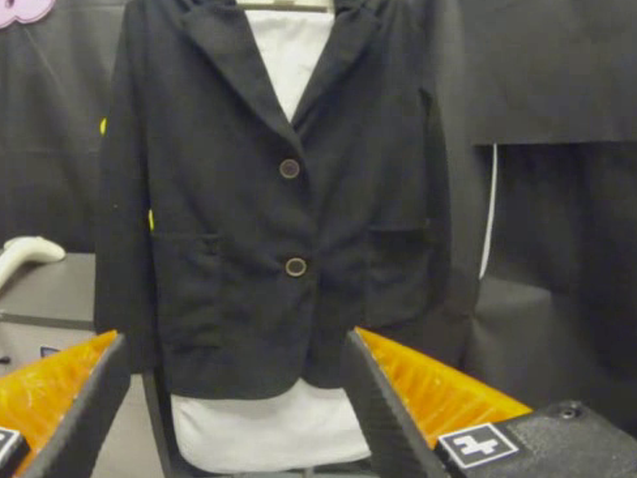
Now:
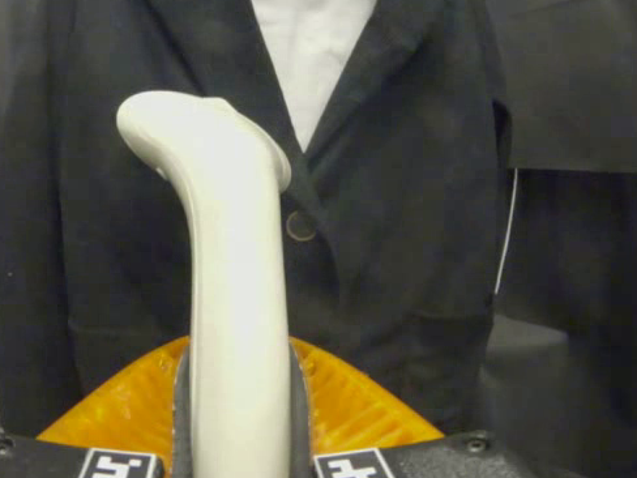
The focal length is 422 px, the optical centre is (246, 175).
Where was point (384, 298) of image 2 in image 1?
[344, 214]
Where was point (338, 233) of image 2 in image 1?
[311, 172]
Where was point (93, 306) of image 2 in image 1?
[167, 219]
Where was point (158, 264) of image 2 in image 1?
[206, 191]
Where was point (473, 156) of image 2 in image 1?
[401, 125]
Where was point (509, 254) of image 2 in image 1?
[495, 221]
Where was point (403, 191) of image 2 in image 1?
[352, 148]
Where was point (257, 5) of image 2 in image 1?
[258, 39]
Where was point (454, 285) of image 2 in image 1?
[393, 208]
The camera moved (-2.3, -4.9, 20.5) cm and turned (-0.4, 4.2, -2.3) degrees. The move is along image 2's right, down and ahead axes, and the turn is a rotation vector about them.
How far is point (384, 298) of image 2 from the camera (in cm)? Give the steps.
Match in image 1: (344, 214)
Lens distortion: too large to triangulate
Depth by eye: about 28.1 cm
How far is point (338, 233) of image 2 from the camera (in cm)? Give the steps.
Match in image 1: (311, 172)
Lens distortion: too large to triangulate
Depth by eye: about 27.8 cm
